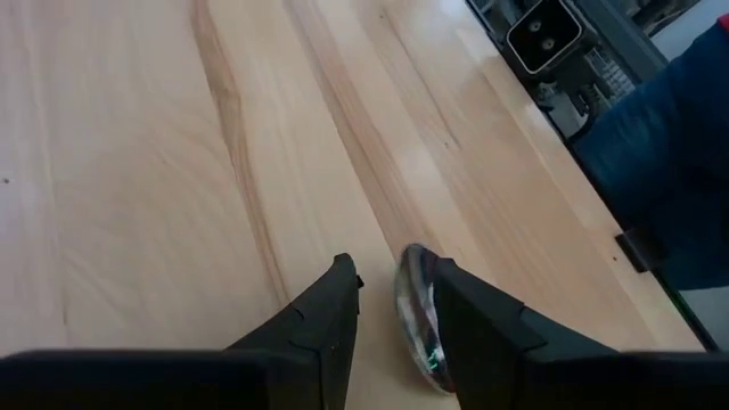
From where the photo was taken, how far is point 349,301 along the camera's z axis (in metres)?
0.082

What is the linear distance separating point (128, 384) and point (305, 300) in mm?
41

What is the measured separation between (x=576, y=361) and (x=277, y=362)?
3.7cm

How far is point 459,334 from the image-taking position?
8.4 centimetres

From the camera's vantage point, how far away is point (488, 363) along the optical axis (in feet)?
0.230

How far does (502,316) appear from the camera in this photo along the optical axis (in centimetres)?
6.9

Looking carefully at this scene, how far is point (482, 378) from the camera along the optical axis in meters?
0.073

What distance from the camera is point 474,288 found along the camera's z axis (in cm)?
8.2

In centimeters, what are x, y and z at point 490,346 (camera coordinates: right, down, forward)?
(2.3, 2.6, 6.9)

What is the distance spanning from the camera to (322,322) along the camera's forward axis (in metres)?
0.065

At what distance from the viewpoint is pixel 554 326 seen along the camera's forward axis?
0.212 ft

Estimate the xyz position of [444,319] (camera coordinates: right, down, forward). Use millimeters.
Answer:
(20, 28, 95)

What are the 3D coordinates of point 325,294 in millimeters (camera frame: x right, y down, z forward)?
(-9, 18, 78)

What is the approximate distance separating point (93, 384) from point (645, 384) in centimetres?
5.4

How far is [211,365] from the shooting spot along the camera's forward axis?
34mm
